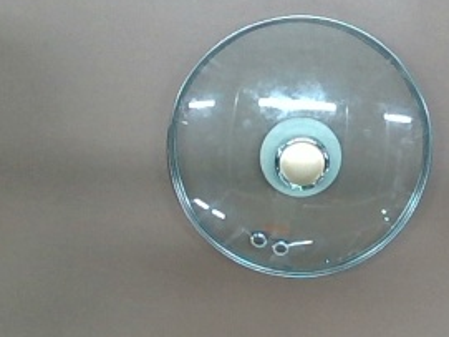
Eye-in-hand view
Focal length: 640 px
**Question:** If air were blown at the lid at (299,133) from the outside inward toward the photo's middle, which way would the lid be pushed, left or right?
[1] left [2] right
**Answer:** [1]

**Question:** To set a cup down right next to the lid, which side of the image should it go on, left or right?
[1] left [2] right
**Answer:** [2]

